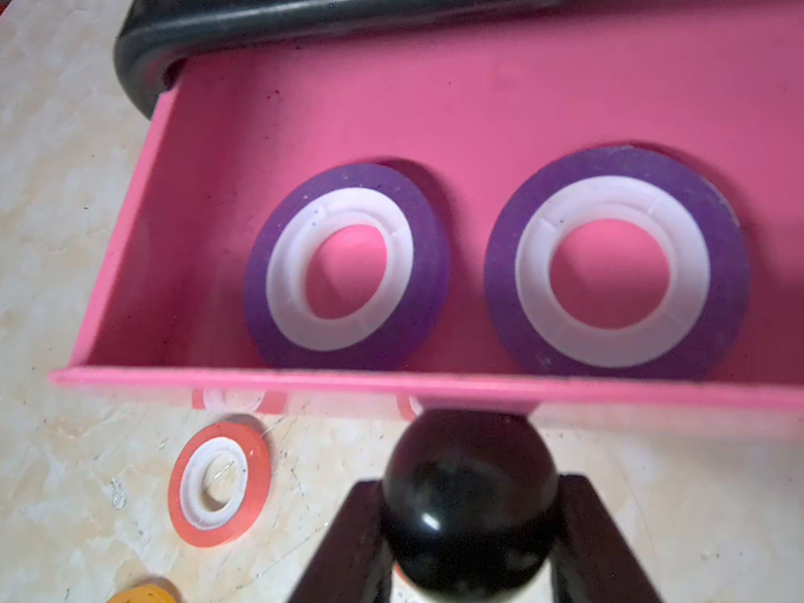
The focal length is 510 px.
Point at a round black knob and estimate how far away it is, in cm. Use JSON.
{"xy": [472, 517], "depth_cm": 7.7}
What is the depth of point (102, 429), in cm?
29.8
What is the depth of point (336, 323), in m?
0.12
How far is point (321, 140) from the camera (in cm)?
14.5
